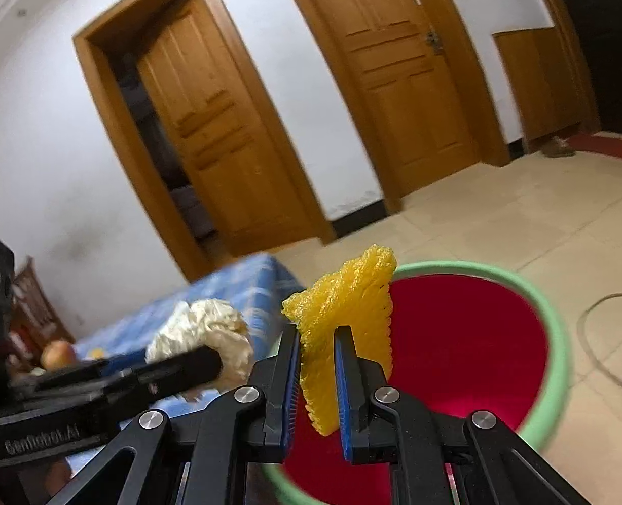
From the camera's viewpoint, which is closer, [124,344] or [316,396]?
[316,396]

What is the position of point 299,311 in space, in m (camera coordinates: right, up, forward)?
(-0.004, -0.021, 0.112)

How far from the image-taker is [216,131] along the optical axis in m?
1.934

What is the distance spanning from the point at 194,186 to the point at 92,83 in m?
1.121

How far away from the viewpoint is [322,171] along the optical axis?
5.724 feet

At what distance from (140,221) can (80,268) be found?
0.661 m

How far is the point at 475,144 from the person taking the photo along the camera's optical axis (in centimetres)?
199.0

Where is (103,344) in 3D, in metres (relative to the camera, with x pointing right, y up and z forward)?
(-0.377, -0.165, 0.460)

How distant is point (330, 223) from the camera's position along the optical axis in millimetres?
1861

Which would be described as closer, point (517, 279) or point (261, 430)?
point (261, 430)

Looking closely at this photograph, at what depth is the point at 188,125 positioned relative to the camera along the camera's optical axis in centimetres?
198.0

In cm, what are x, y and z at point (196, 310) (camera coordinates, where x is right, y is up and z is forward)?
(-6.2, -3.1, 16.0)

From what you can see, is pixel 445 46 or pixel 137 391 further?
pixel 445 46

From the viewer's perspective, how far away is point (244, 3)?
1324 millimetres

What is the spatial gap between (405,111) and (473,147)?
2.013 ft

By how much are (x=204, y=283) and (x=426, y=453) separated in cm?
48.5

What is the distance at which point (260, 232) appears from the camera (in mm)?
2235

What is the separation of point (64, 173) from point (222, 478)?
2.275 metres

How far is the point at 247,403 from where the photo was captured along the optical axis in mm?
73

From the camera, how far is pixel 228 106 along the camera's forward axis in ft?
5.951

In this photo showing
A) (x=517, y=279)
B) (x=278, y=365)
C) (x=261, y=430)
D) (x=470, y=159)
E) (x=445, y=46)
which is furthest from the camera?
(x=470, y=159)

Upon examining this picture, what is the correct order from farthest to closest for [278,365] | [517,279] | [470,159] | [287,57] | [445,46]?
[470,159] > [445,46] > [287,57] > [517,279] > [278,365]

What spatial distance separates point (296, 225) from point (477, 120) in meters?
1.480
